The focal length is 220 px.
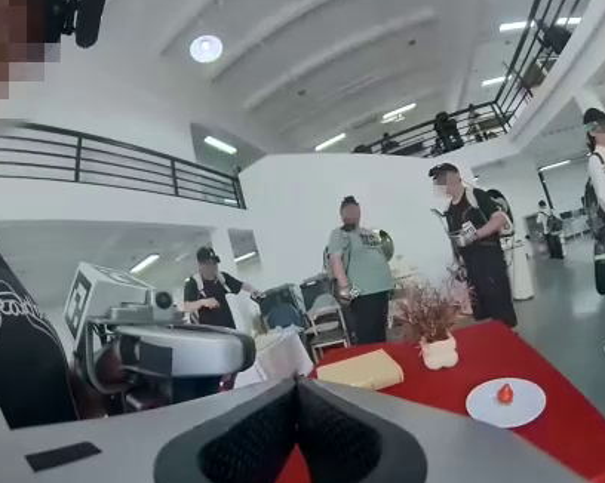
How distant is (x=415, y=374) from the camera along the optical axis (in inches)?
19.70

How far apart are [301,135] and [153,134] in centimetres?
532.3

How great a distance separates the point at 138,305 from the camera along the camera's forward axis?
16.7 centimetres

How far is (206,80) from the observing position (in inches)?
193.21

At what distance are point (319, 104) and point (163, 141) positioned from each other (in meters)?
4.822

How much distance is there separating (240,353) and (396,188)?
3890 millimetres

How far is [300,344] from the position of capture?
6.090 feet

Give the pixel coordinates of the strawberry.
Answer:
(504, 394)

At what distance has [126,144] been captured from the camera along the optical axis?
2792mm

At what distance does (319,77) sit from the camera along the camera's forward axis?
5.611 metres

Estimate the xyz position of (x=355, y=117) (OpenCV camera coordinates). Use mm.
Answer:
(1786, -4297, 7287)

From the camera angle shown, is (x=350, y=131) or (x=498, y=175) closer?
(x=498, y=175)

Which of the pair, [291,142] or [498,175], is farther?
[291,142]

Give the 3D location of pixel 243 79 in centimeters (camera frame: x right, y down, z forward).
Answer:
(-147.1, -422.3, 515.8)

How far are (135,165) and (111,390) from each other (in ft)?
12.823

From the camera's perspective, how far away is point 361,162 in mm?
3784

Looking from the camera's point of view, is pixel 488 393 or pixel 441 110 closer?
pixel 488 393

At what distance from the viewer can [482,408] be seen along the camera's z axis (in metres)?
0.275
